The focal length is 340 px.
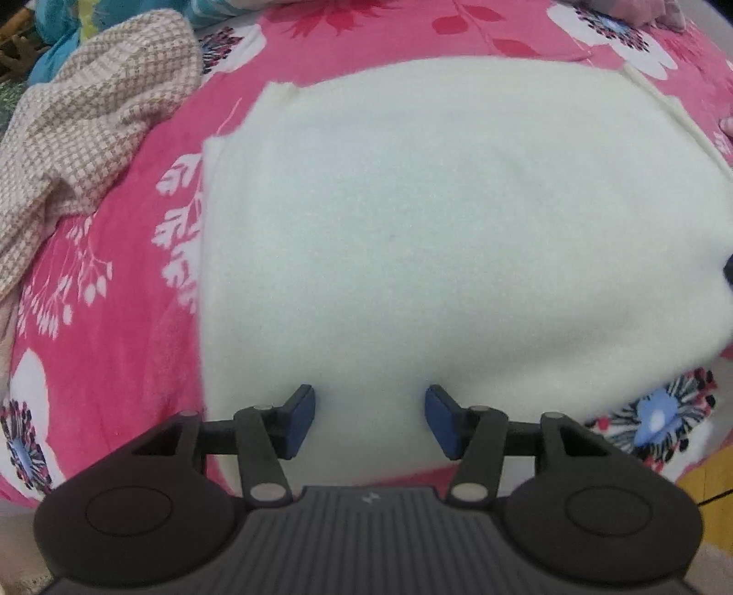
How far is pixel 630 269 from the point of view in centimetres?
14.7

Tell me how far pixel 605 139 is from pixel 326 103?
0.638 feet

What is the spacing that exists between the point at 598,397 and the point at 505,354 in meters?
0.062

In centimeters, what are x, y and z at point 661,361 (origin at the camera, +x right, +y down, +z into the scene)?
(17.0, 2.7, 14.6)

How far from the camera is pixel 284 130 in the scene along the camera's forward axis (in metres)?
0.193

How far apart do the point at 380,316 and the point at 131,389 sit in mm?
182

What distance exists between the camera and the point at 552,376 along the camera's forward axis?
14.8 cm

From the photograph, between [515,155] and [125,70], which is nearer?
[515,155]

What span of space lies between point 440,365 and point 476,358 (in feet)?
0.056

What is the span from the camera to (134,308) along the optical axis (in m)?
0.207

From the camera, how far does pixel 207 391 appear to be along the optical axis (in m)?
0.148

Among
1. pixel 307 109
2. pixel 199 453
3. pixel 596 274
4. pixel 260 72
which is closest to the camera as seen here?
pixel 199 453

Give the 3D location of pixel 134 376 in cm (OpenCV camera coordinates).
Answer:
(-16.4, 4.2, 19.5)

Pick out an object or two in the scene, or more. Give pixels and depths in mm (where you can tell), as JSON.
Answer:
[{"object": "cream fleece garment", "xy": [458, 228], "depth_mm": 160}, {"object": "pink floral blanket", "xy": [114, 347], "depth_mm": 201}, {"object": "brown-and-white checked knit garment", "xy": [87, 128]}]

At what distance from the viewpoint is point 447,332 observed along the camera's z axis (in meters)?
0.152

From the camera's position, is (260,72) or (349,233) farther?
(260,72)

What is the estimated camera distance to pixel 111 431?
18.7cm

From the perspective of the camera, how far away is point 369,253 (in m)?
0.161
